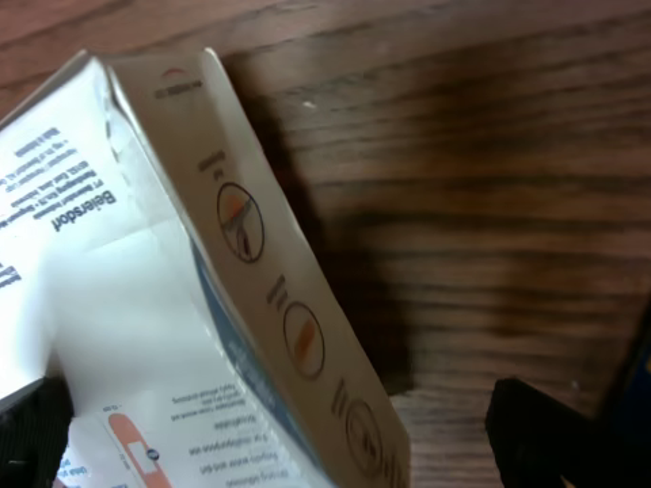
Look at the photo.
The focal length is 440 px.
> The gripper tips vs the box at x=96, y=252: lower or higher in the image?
Lower.
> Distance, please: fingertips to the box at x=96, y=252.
4.8 cm.
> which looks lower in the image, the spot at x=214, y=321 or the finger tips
The finger tips.
